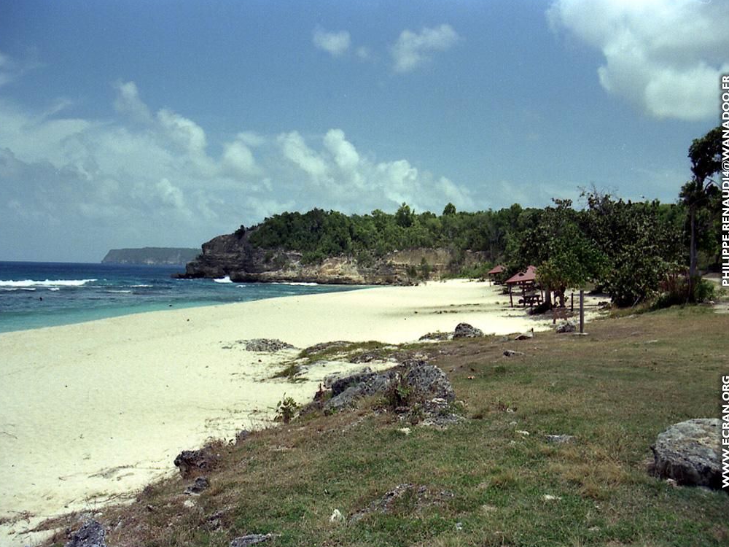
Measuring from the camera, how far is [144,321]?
33.5m

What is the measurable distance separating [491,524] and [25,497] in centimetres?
781

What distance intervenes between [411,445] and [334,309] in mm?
35676

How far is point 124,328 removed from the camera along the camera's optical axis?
2995cm

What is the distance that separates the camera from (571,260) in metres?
29.7

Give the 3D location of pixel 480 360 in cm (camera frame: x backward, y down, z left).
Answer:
(-1492, 247, -329)

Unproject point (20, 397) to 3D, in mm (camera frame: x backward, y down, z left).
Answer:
(-15300, 3615, 9986)

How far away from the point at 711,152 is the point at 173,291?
6378cm

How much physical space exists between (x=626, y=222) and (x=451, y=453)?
42557 mm

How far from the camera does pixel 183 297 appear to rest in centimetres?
6138

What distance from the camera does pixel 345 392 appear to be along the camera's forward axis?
12.1 meters

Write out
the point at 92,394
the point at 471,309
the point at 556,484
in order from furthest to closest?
the point at 471,309 → the point at 92,394 → the point at 556,484

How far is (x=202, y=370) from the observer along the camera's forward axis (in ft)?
60.9

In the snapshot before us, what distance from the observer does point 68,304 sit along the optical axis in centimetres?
4821

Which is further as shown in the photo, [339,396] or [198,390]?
[198,390]

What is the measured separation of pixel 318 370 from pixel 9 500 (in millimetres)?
10096

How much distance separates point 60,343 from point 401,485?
23717mm

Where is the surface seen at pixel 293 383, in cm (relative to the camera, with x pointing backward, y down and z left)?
(-1637, 341, 221)

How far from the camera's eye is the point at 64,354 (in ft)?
72.2

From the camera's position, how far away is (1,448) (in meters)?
11.1

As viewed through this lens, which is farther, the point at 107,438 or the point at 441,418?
the point at 107,438

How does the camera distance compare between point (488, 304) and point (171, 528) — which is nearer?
point (171, 528)

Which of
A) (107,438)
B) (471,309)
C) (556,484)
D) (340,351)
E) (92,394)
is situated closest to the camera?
(556,484)
